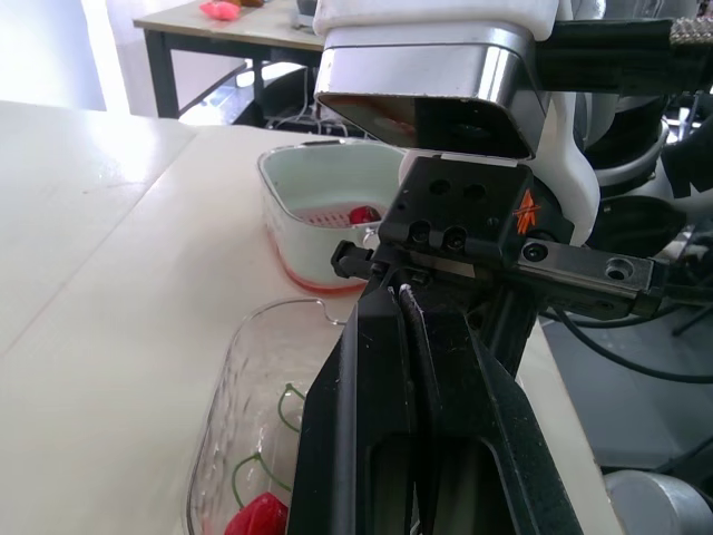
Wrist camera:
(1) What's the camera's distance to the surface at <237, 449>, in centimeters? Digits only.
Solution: 24.7
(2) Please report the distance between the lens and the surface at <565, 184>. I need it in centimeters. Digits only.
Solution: 12.4
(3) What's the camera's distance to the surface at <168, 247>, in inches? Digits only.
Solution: 15.7
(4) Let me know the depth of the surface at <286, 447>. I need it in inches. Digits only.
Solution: 9.9
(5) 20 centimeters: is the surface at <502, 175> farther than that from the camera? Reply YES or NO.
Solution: NO
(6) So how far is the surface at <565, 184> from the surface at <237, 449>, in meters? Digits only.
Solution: 0.217
